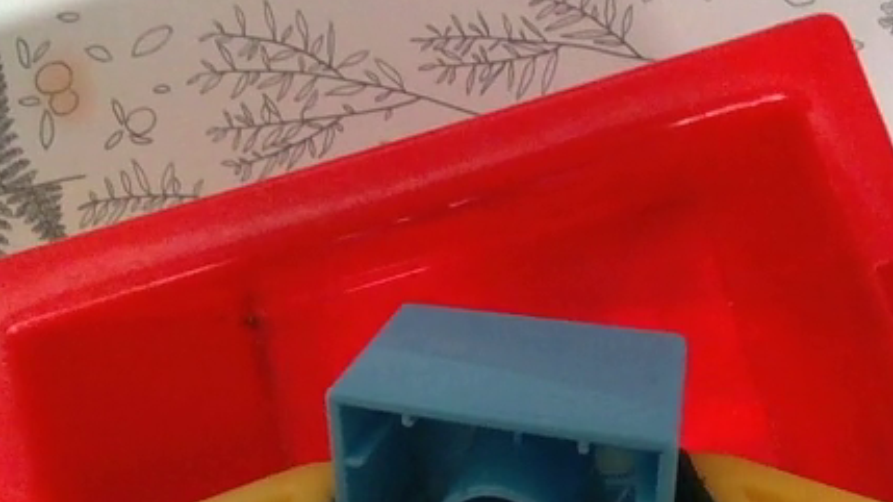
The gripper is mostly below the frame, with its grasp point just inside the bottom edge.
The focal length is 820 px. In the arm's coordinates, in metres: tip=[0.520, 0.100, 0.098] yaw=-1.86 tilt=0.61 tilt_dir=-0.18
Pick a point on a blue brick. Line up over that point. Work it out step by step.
Blue brick: at (506, 417)
Where the gripper would land: (518, 496)
Offset right in the picture ≈ 0.001 m
Offset up in the picture ≈ 0.012 m
Picture right, in the arm's axes = (cos(yaw), sin(yaw)) = (cos(-1.86), sin(-1.86)) = (-0.285, -0.958)
Picture up, in the arm's axes = (-sin(yaw), cos(yaw)) = (0.958, -0.285)
Move = offset right × picture right + offset up × picture up = 0.001 × (-0.285, -0.958) + 0.012 × (0.958, -0.285) = (0.011, -0.004) m
New position = tip + move = (0.520, 0.100) + (0.011, -0.004) = (0.531, 0.096) m
Distance to move = √(0.011² + (-0.004)²) = 0.012 m
Lined up to begin with (within 0.02 m)? 0.012 < 0.02, so yes
